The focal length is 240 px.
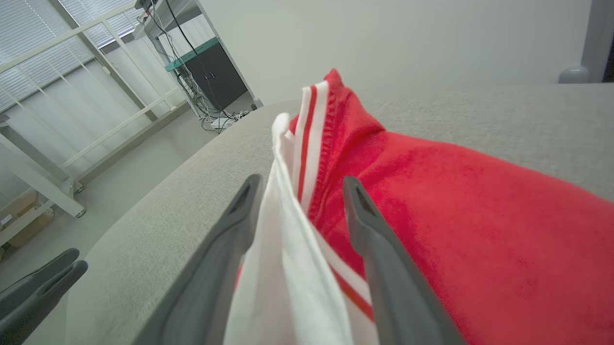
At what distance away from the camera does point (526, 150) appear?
7.37 inches

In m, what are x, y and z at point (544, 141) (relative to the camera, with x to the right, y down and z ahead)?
(0.195, -0.025, 0.187)

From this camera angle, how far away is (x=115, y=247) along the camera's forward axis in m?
0.298

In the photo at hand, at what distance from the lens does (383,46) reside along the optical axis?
560mm

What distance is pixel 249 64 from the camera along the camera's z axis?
0.891 m

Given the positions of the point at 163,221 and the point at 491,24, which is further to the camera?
the point at 491,24

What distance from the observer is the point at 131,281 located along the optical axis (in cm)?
23.3

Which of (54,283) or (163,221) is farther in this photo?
(163,221)

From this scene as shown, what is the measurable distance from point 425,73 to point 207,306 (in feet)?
2.054

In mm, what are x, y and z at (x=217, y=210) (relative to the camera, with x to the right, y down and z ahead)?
(-102, 43, 269)

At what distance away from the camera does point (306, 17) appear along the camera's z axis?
24.83 inches

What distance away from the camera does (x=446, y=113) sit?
0.903 feet

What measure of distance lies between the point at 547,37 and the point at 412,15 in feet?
0.774

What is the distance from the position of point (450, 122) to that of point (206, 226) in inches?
11.34

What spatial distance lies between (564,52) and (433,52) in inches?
8.45

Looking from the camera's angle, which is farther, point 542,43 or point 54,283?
point 542,43

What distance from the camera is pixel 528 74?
0.426m
